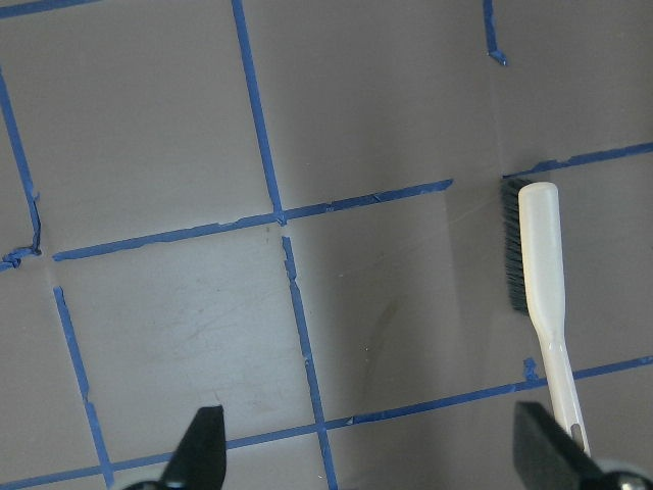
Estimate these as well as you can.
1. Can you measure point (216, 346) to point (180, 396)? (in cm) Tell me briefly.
About 6.9 centimeters apart.
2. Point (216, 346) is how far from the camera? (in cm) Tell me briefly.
50.7 centimeters or so.
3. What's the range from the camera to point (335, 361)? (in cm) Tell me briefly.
Depth: 51.7 centimeters.
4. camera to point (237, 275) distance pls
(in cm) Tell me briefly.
I'd say 49.7 centimeters.
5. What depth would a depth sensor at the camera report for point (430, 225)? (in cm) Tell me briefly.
Point (430, 225) sits about 50.1 centimeters away.
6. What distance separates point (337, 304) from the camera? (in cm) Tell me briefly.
Point (337, 304) sits about 50.8 centimeters away.
